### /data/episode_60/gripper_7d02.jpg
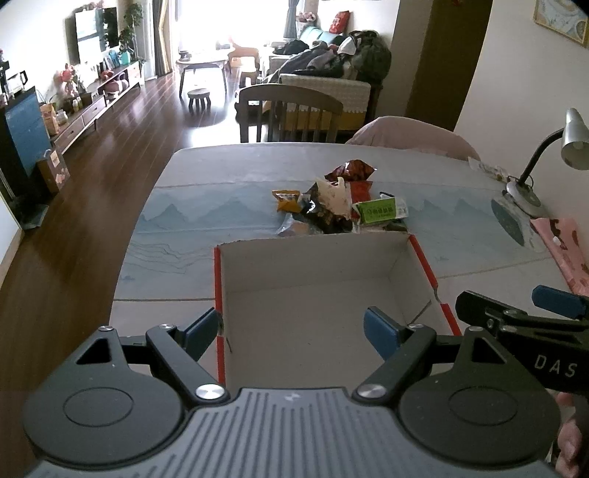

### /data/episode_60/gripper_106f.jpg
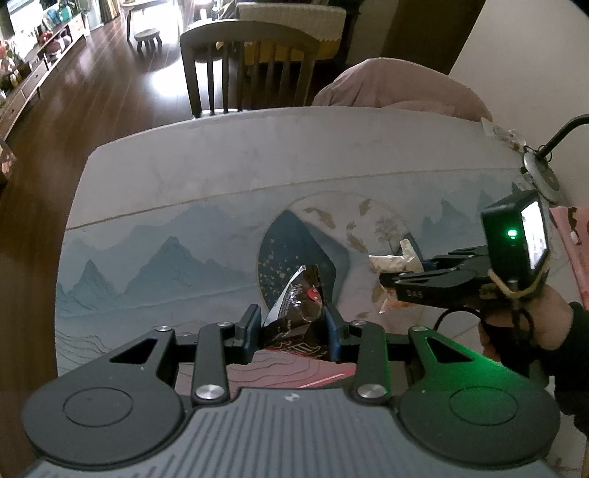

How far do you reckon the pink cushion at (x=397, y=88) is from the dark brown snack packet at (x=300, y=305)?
about 74.6 centimeters
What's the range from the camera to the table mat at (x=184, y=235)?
about 35.0 centimeters
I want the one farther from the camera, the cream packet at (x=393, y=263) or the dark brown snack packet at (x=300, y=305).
the cream packet
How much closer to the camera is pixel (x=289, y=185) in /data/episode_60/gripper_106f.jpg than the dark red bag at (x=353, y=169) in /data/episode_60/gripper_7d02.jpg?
15.9 centimeters
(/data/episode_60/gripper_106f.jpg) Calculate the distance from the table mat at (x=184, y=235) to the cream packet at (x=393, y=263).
about 26.9 centimeters
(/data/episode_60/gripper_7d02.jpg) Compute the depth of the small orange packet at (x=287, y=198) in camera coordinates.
about 52.2 centimeters
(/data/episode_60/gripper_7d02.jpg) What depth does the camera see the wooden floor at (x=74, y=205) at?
about 151.3 centimeters
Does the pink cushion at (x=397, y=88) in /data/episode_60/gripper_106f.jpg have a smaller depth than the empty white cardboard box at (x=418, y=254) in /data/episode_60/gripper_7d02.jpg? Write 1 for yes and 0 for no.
0
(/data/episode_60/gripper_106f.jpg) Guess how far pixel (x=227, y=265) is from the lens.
about 34.1 centimeters
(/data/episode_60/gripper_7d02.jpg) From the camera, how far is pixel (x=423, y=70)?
about 174.5 centimeters
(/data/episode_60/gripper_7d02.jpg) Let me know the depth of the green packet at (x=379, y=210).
about 51.2 centimeters
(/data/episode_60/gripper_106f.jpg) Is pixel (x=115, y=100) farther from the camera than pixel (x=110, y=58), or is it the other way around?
pixel (x=110, y=58)
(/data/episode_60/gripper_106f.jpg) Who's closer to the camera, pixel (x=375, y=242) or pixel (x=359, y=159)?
pixel (x=375, y=242)
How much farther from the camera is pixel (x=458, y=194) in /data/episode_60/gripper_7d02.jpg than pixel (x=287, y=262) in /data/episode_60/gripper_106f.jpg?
29.2 centimeters
